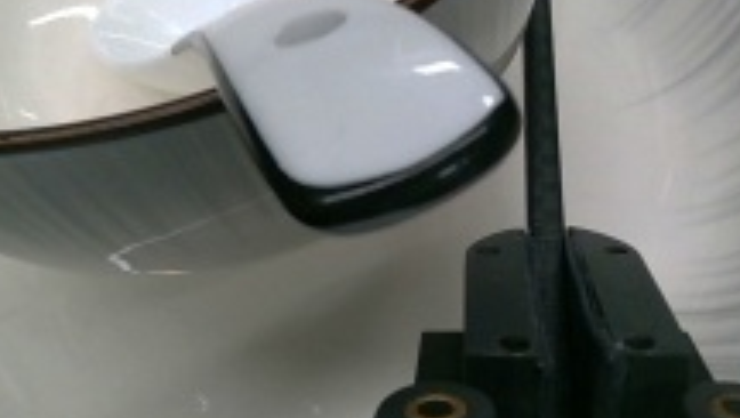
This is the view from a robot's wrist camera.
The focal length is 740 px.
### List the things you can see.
A dark-rimmed bowl, a white spoon-like utensil with a black edge, and a black gripper part are in view.

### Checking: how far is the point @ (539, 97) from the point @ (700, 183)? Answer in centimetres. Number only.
4

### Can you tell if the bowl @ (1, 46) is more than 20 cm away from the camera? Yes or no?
no

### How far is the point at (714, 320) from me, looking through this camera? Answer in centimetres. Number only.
11

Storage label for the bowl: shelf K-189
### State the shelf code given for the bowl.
K-189

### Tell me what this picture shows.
It shows a close-up of a white, black-edged utensil resting over the rim of a bowl, next to part of a black gripper.

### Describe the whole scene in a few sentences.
A bowl with a pale inside, a grey outside and a dark brown rim is partly in view at the upper left. A glossy white spoon-like utensil with a black edge rests in it, its wide handle hanging over the rim. Black gripper hardware is at the lower right, in front of a pale, shiny surface.

